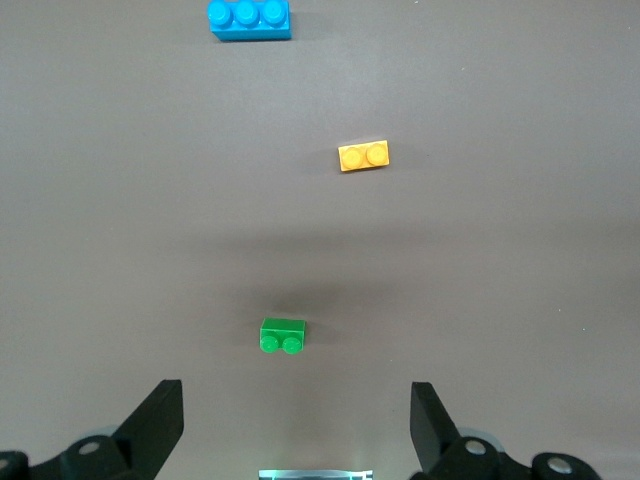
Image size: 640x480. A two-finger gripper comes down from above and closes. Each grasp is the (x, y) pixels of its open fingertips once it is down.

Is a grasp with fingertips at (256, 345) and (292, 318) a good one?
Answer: No

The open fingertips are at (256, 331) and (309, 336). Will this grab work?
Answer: Yes

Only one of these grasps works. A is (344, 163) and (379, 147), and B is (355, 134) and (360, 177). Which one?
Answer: B

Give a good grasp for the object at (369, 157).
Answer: [[359, 136], [364, 174]]

